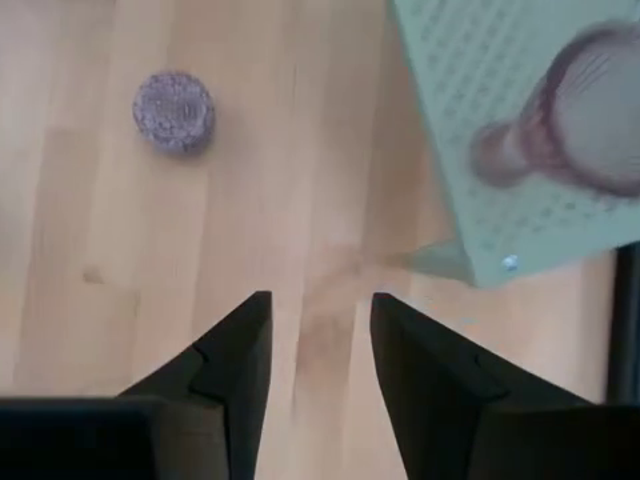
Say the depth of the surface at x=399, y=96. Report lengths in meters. 0.392 m
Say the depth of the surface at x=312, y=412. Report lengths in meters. 0.377 m
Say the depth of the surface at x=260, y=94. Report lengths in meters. 0.375 m
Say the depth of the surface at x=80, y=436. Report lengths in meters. 0.034 m
